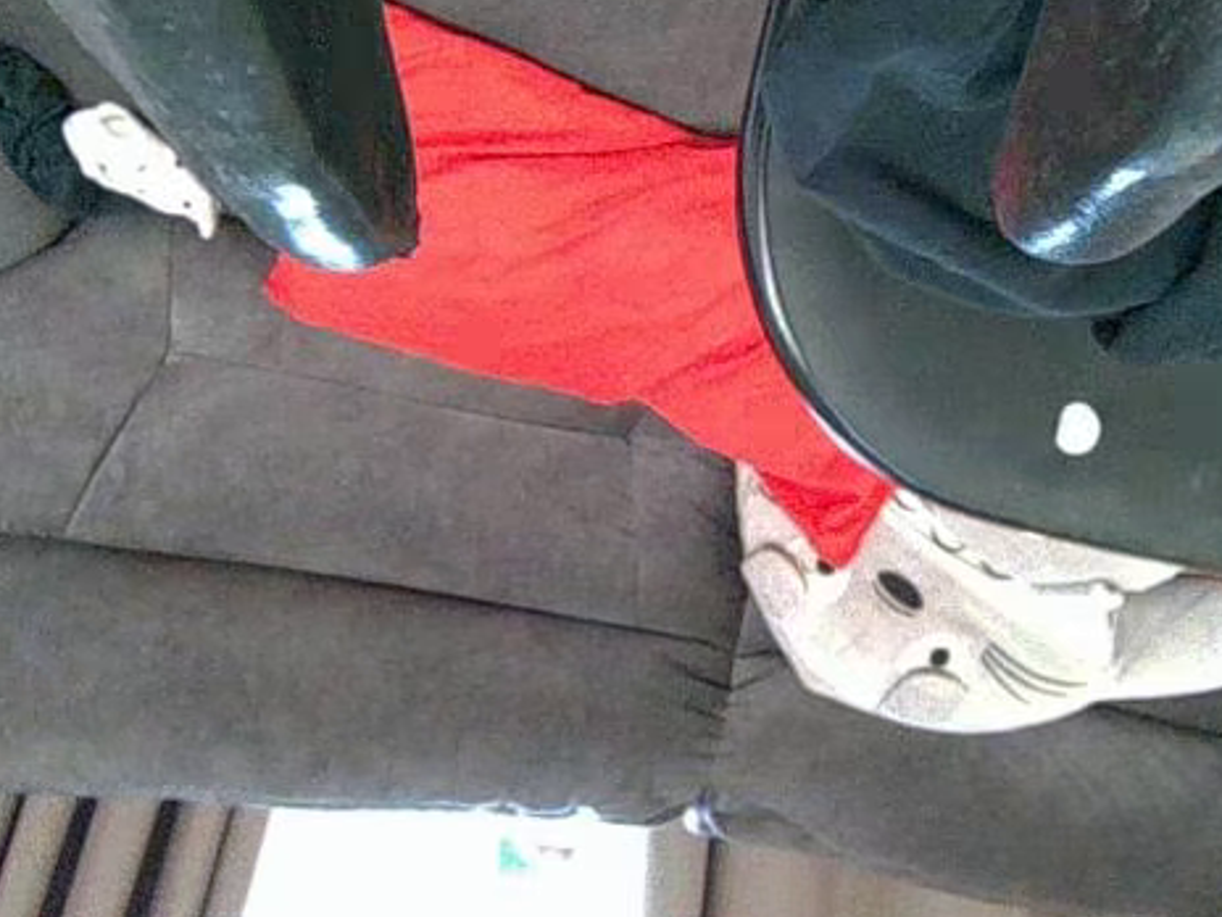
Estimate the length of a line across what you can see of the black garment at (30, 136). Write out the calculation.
Physical size: about 4.9 cm
Edges: (2, 151), (61, 122)
Apparent size = sqrt((61 - 2)^2 + (151 - 122)^2) = 66 px
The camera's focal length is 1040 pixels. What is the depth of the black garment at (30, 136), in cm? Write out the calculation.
Depth = focal length * physical size / apparent size = 1040 * 4.9 / 66 = 77.2 cm
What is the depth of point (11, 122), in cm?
74.3
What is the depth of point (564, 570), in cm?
95.6
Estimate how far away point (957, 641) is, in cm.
86.3
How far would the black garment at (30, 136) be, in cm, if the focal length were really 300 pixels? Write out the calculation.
Depth = focal length * physical size / apparent size = 300 * 4.9 / 66 = 22.3 cm
